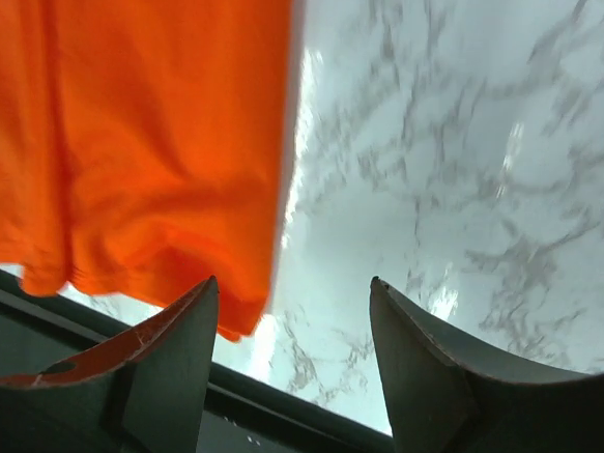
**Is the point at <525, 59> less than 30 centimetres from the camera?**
Yes.

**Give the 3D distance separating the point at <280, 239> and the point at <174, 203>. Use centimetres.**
5.6 centimetres.

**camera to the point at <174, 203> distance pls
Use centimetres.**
20.2 centimetres.

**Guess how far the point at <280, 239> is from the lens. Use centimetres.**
19.7 centimetres.

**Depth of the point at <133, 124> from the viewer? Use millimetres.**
194 millimetres.

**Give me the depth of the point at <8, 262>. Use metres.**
0.248 metres.

